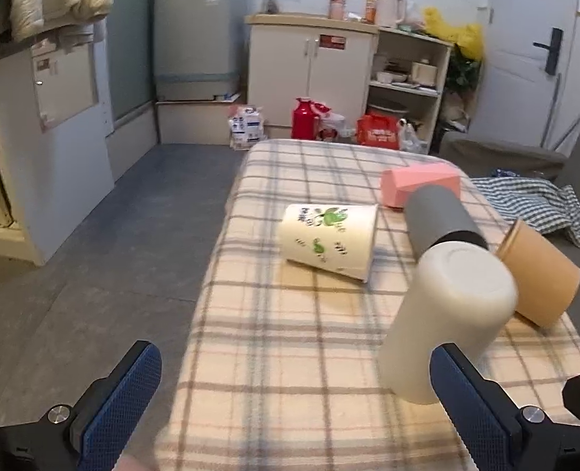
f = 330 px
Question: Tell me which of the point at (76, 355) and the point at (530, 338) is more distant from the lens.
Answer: the point at (76, 355)

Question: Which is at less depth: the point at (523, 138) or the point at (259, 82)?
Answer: the point at (523, 138)

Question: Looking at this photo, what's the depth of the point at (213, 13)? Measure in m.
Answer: approx. 1.5 metres

